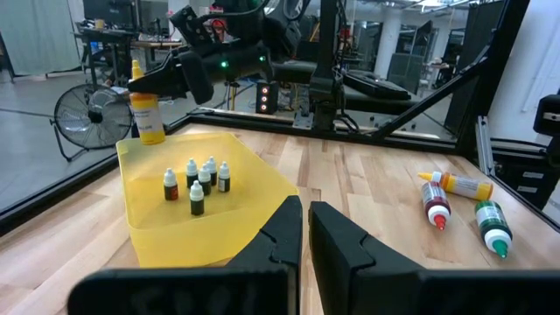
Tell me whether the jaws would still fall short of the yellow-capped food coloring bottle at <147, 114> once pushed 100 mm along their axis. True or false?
True
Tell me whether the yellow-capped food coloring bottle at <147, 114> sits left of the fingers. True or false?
True
